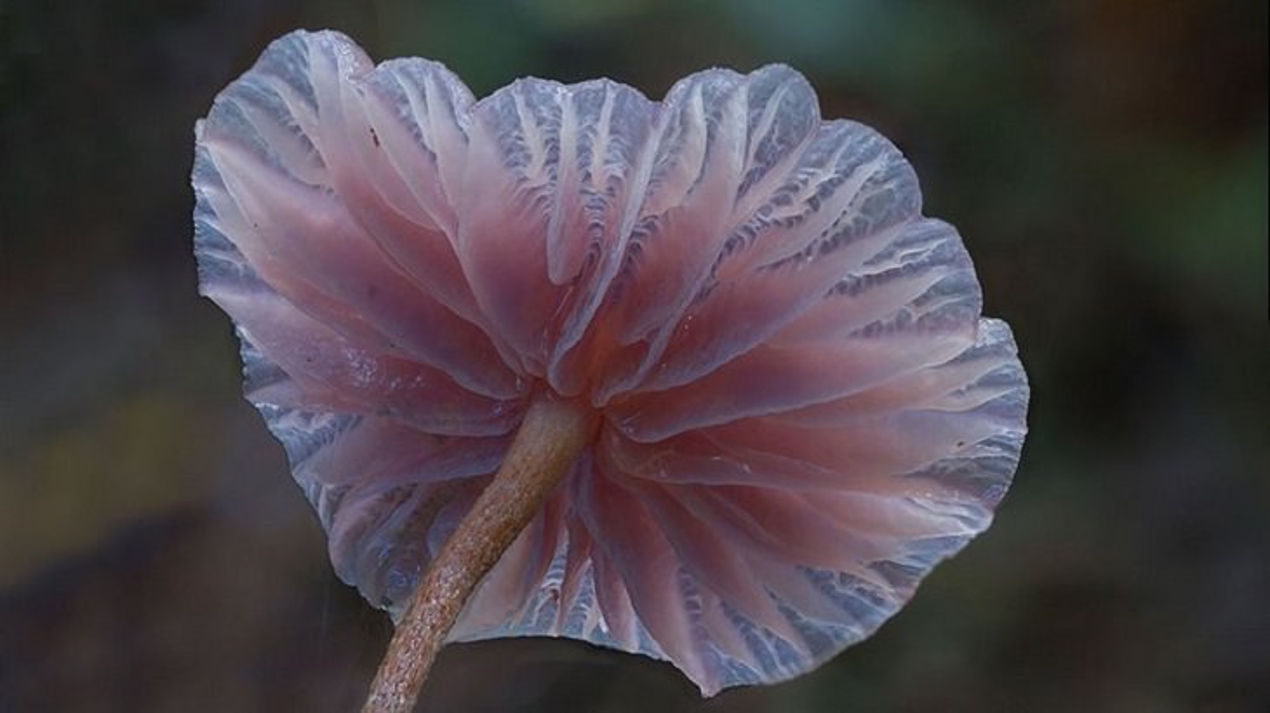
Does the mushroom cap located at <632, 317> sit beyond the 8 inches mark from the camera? No
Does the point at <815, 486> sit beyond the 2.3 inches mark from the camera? Yes
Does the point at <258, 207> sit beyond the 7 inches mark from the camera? No
